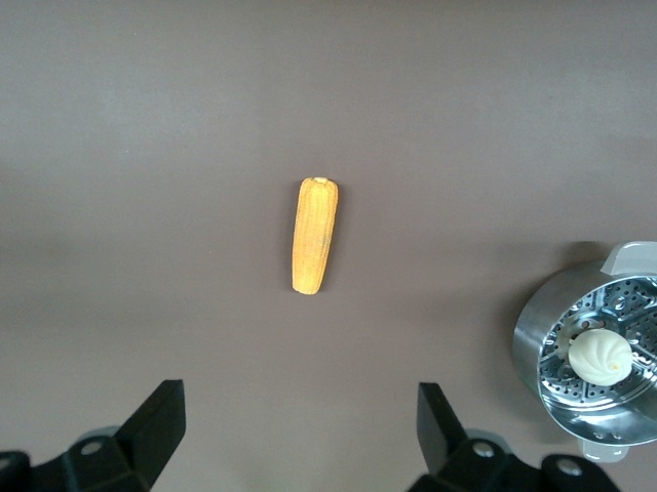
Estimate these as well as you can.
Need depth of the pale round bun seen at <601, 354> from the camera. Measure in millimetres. It's about 540 mm away.
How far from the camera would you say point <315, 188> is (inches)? 19.4 in, roughly.
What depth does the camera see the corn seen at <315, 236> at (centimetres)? Looks like 50.5 cm.
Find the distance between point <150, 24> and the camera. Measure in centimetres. About 49.4 cm from the camera.
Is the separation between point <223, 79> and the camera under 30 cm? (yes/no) no
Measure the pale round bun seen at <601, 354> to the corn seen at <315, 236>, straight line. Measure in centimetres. It comes to 42.4 cm.
